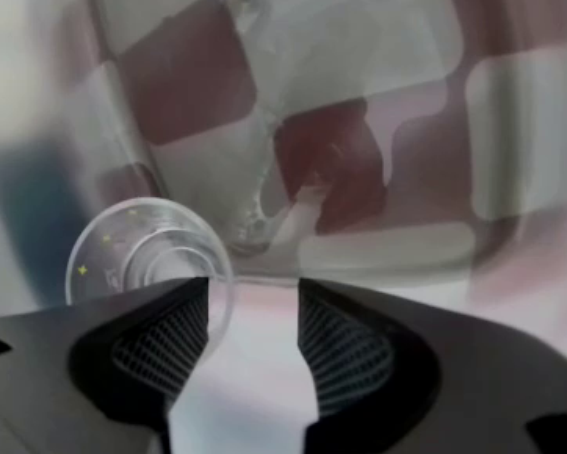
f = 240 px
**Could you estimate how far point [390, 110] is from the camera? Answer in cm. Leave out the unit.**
8.6

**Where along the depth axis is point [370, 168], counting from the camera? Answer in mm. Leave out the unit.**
103

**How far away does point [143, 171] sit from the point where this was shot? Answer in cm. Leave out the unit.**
14.0

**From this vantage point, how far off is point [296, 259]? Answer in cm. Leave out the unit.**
14.4

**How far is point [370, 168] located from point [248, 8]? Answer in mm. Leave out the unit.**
91

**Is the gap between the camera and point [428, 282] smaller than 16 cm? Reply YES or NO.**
YES.

